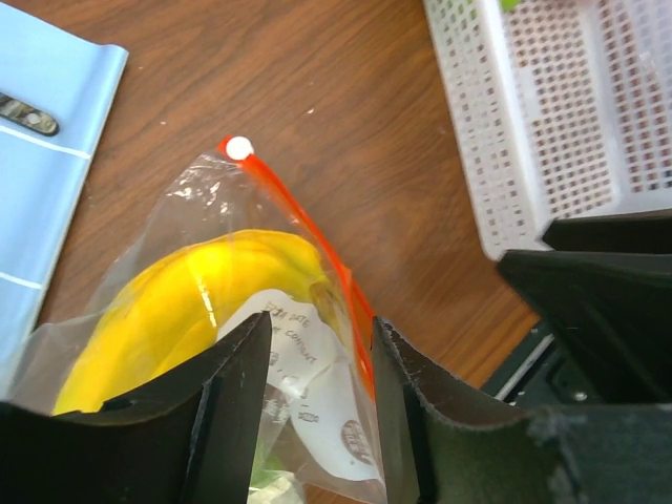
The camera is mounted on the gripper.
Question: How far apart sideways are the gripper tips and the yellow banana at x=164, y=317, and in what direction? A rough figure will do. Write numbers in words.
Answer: left nine centimetres

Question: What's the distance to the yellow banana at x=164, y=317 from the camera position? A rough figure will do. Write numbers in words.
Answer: twenty-two centimetres

